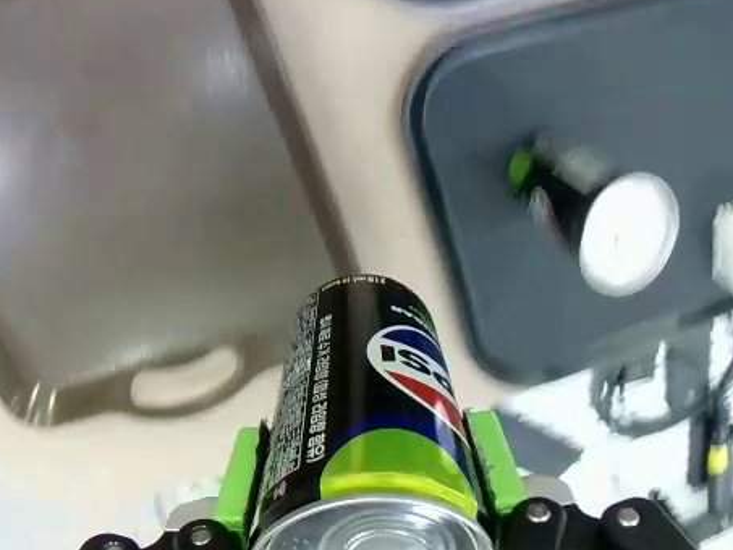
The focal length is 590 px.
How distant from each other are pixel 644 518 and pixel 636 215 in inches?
7.12

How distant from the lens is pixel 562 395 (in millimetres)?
637

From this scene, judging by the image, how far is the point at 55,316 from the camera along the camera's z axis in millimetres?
370

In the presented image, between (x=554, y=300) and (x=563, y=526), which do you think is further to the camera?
(x=554, y=300)

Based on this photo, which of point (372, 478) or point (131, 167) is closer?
point (372, 478)

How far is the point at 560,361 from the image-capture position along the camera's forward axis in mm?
426

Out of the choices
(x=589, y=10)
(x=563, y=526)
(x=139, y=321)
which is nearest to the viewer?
(x=563, y=526)

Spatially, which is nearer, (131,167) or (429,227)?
(131,167)

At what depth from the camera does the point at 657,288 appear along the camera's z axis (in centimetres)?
40.7

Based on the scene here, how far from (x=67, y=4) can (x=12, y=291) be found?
0.201 metres

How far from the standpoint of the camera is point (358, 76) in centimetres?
32.3

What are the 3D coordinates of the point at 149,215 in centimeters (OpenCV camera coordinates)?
(-13.4, -3.7, 34.5)

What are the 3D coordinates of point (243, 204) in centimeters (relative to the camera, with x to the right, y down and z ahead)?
(-7.4, -4.3, 34.8)

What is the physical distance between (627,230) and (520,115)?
0.390ft

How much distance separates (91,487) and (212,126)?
1.111 ft

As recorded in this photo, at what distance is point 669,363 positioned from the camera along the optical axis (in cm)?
62.6

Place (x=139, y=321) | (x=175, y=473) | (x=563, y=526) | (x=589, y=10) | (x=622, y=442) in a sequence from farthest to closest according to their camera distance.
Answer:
1. (x=622, y=442)
2. (x=175, y=473)
3. (x=139, y=321)
4. (x=589, y=10)
5. (x=563, y=526)

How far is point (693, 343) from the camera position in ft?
2.019

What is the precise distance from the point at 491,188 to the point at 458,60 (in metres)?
0.082

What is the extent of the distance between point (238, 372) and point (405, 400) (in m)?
0.277

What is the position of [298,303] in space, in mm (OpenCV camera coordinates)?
(-44, 19, 381)

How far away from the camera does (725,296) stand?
41.6cm

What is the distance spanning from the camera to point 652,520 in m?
0.098
